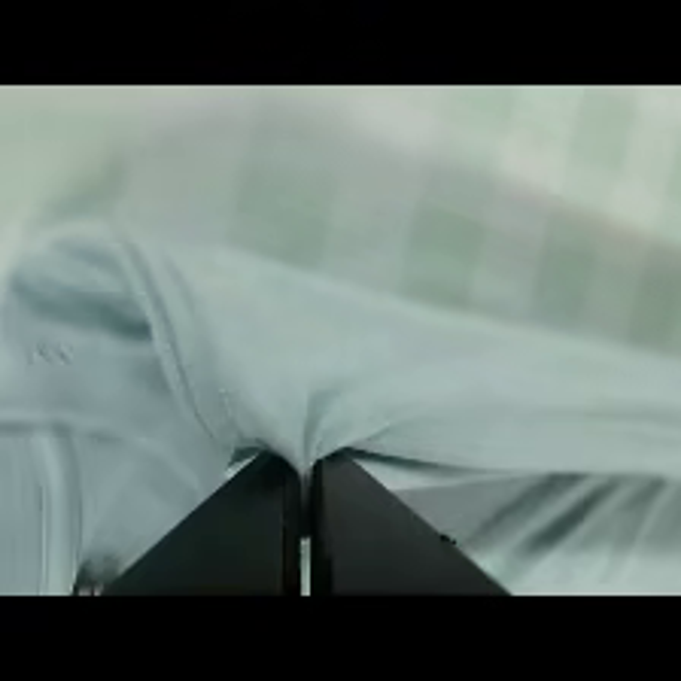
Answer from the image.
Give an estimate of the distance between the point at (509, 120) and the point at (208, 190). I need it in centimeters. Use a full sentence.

A string stretched from the point at (509, 120) to the point at (208, 190) would measure 13.6 centimeters.

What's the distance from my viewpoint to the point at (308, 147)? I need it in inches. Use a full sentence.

In this image, the depth of the point at (308, 147) is roughly 10.1 inches.

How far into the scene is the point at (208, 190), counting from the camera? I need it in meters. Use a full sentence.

Seen from the camera, the point at (208, 190) lies at a depth of 0.241 meters.

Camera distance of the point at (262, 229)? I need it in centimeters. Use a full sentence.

The distance between the lens and the point at (262, 229) is 25.5 centimeters.

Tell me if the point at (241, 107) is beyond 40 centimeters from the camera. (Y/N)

N

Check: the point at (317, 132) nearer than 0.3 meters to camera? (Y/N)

Y

